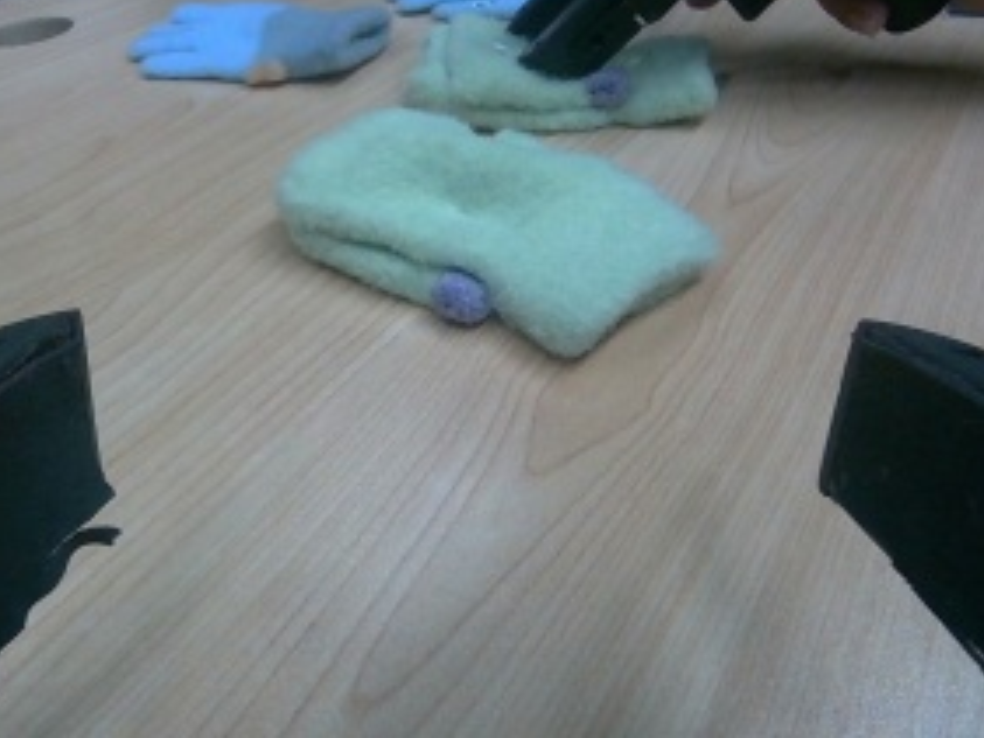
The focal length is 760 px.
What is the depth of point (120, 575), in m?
0.149
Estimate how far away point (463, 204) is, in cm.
21.2
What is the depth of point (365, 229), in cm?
20.9
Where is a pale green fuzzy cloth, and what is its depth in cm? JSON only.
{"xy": [474, 82], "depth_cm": 27.7}
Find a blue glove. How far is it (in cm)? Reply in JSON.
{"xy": [257, 43], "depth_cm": 35.2}
